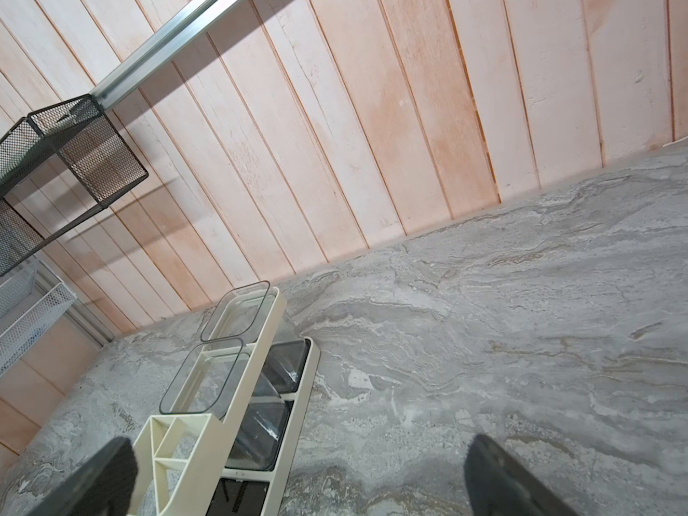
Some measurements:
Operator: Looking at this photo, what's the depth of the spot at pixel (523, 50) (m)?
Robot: 0.425
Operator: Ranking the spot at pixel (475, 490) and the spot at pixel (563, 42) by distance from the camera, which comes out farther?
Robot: spot at pixel (563, 42)
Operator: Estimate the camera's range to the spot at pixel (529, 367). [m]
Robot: 0.318
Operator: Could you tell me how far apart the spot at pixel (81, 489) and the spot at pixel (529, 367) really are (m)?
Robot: 0.332
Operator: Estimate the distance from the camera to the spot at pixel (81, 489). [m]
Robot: 0.062
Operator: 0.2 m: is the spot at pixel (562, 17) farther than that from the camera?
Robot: Yep.
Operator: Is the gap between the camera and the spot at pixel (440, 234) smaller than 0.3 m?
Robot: Nope.
